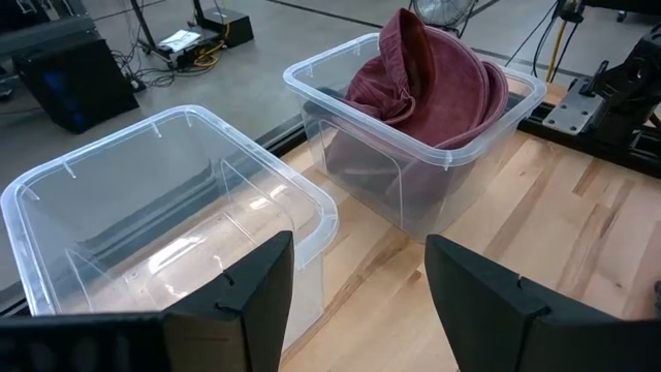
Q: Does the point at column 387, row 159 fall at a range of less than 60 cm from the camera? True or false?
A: True.
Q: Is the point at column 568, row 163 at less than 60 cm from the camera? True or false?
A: True.
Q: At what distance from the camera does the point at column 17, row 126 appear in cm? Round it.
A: 236
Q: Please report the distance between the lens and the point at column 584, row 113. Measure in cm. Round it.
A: 51
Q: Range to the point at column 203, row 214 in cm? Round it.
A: 46
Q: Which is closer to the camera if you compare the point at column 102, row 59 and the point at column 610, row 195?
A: point at column 610, row 195
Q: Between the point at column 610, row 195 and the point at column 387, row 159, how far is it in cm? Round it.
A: 32
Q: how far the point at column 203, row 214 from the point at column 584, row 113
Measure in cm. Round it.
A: 59
